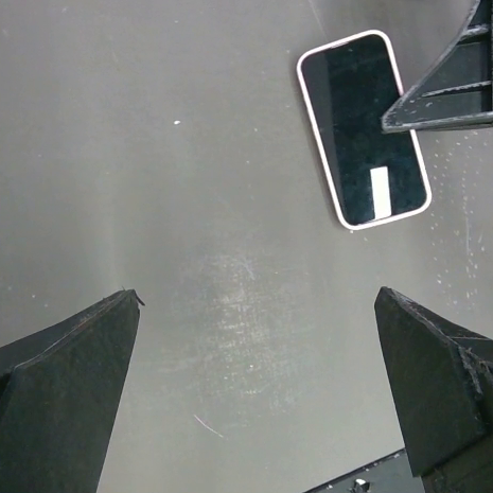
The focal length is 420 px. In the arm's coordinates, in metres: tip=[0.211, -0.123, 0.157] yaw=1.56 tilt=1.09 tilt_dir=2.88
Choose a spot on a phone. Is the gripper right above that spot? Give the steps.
Phone: at (349, 78)
Where the gripper would land: (162, 306)
Gap right in the image ~ 0.147 m
Gap up in the image ~ 0.194 m
Image right, in the arm's axes = (cos(yaw), sin(yaw)) = (cos(1.56), sin(1.56)) = (0.011, 1.000)
Image up, in the arm's axes = (-sin(yaw), cos(yaw)) = (-1.000, 0.011)
Move = gap right * image right + gap up * image up = 0.147 * (0.011, 1.000) + 0.194 * (-1.000, 0.011) = (-0.192, 0.149) m
Goal = tip + move = (0.211, -0.123) + (-0.192, 0.149) = (0.019, 0.026) m
Length of the move = sqrt((-0.192)**2 + 0.149**2) = 0.243 m
Lined up (within 0.02 m)? 0.243 >= 0.02, so no
